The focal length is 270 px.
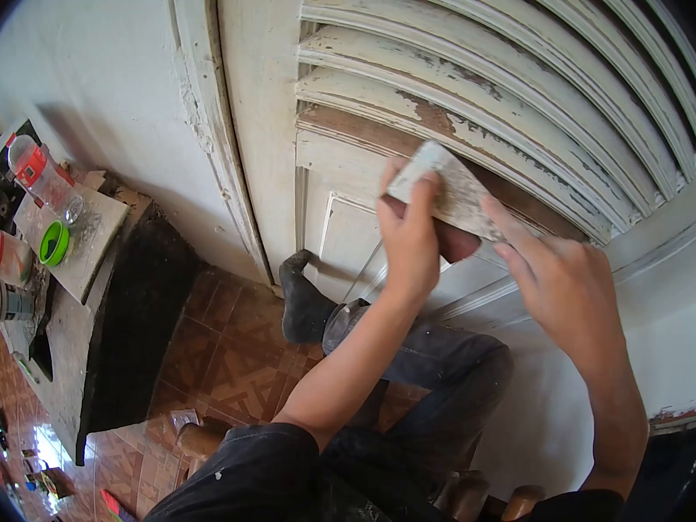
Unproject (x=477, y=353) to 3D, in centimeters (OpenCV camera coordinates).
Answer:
(25.6, 18.2, 46.0)

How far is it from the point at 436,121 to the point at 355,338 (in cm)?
23.3

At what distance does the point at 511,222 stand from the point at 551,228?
16.4 centimetres

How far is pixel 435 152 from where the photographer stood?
0.231 meters

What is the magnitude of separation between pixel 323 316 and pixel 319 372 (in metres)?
0.223

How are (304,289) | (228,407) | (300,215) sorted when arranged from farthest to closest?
(228,407) → (304,289) → (300,215)

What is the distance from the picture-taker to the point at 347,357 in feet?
0.886

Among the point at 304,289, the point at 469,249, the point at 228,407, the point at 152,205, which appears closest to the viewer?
the point at 469,249

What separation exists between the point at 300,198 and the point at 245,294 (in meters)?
0.716

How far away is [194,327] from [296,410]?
0.856 meters

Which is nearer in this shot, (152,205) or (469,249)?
(469,249)

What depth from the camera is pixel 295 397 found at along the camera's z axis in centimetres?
29.9

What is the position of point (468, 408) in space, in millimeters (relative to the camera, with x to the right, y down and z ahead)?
(228, 278, 414)

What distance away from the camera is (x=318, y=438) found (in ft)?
0.935

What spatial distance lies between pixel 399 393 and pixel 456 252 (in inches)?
34.21

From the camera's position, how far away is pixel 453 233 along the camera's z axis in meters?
0.225

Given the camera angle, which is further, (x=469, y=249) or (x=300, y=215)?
(x=300, y=215)

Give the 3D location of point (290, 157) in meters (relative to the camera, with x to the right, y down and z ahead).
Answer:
(-0.075, -0.134, 0.325)

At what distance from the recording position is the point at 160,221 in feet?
2.167

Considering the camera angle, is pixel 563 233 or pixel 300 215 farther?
pixel 300 215

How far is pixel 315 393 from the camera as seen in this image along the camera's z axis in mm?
283

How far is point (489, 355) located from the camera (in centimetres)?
45.5

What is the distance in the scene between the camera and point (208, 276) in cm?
99.3
